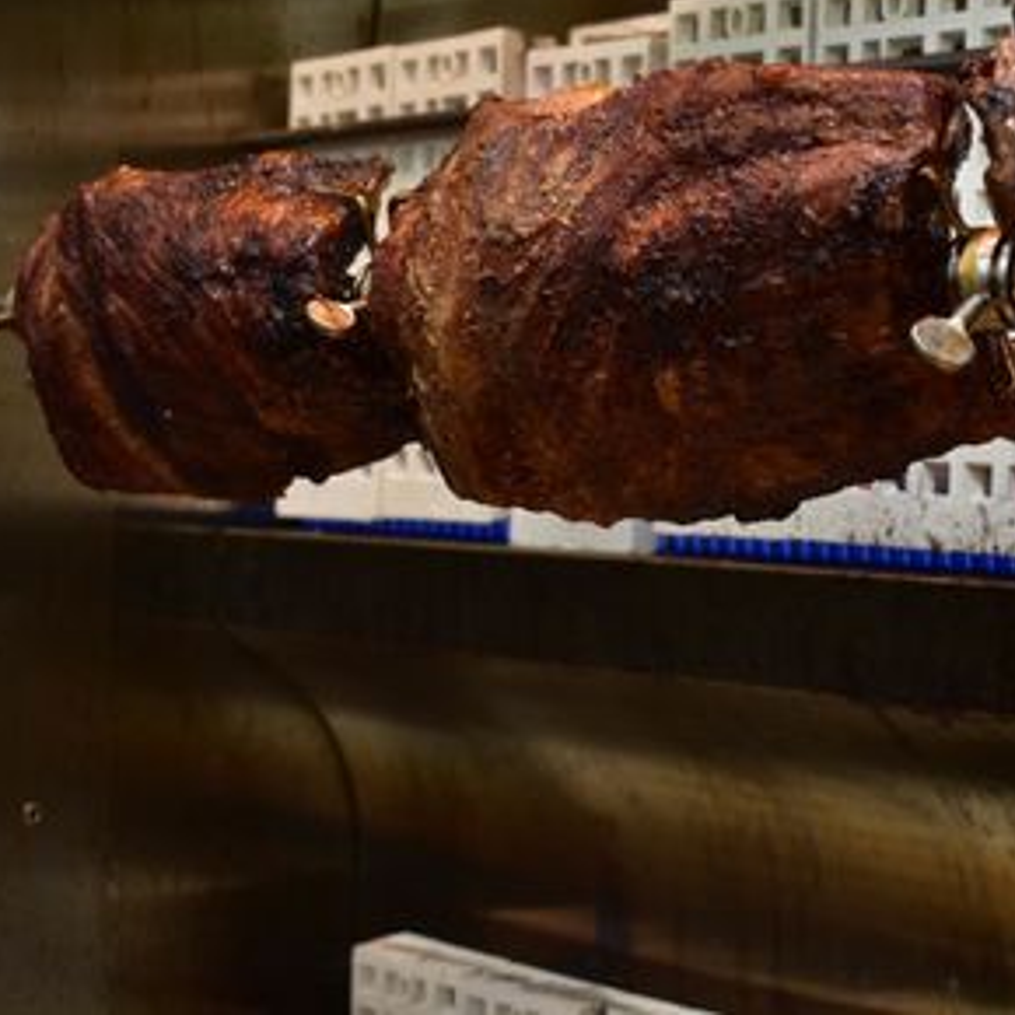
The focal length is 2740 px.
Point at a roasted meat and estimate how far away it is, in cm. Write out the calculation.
Pixel: (687, 295)
Endpoints: (386, 337), (946, 260)
Size in pixels = sqrt((946 - 386)^2 + (337 - 260)^2) = 565 px
Physical size ≈ 21.0 cm
Distance from the camera = focal length * physical size / size in pixels = 2740 * 21.0 / 565 = 101.8 cm
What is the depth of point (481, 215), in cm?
105.3
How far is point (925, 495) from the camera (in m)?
1.377
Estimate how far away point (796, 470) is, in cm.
103.4
